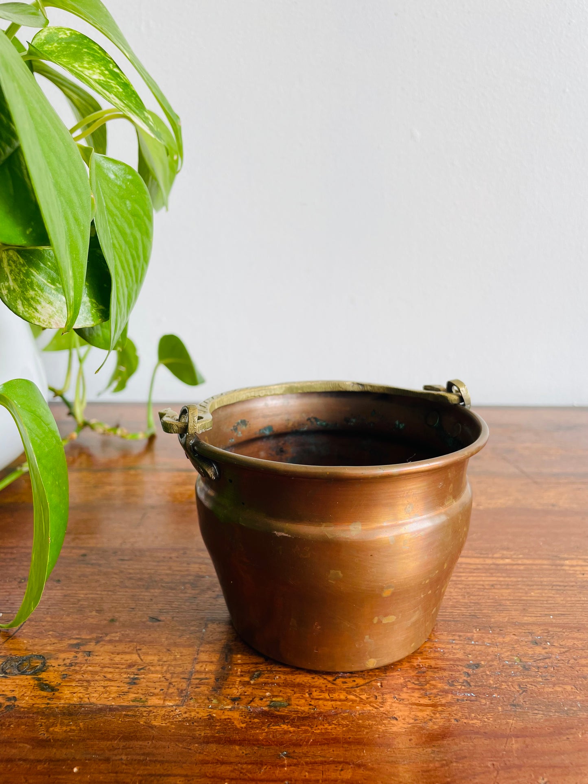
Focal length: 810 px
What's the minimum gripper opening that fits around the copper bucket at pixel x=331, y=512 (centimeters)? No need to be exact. Approximately 11 cm.
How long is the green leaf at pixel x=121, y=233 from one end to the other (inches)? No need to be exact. Approximately 3 in.
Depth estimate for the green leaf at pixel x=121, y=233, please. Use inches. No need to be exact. Approximately 12 in.
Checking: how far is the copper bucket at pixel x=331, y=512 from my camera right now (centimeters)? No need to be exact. Approximately 30 cm.
